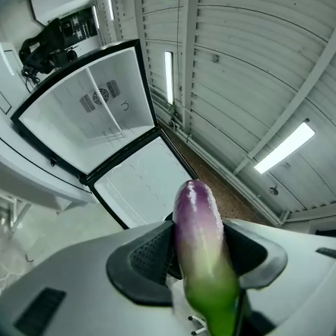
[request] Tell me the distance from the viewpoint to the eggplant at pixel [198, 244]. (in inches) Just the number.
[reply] 2.7
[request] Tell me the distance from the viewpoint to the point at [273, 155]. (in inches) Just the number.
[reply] 47.0
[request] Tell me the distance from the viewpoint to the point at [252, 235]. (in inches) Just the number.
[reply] 2.0
